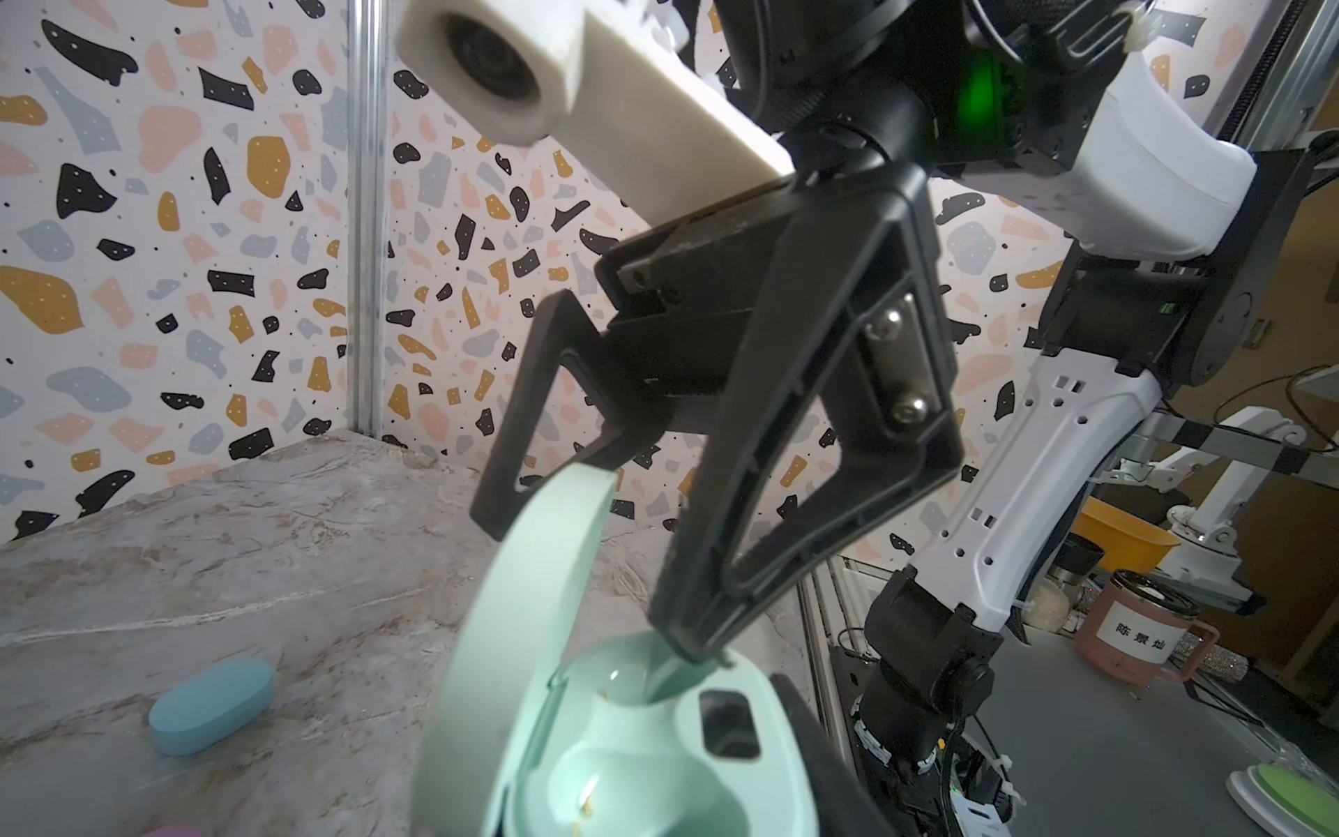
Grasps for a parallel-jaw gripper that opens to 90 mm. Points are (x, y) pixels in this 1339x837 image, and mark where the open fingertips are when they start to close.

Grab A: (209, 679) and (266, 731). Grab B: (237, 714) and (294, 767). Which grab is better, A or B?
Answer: A

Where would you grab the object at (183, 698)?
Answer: [[126, 742], [296, 686]]

